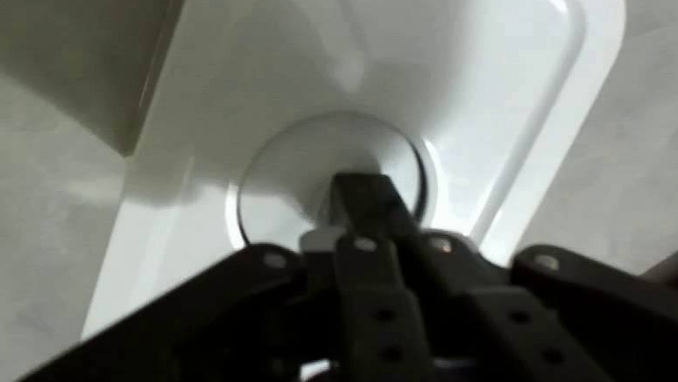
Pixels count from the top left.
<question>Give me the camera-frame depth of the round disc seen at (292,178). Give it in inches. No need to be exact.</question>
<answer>7 inches</answer>
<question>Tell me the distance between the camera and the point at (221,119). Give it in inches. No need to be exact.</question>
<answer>7 inches</answer>
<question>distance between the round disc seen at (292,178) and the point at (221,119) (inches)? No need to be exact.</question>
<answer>1 inch</answer>
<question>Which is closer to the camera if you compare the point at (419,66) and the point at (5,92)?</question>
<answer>the point at (419,66)</answer>
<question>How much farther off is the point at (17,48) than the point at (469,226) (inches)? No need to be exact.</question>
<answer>4 inches</answer>
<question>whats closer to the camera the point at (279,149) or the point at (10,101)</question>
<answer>the point at (279,149)</answer>
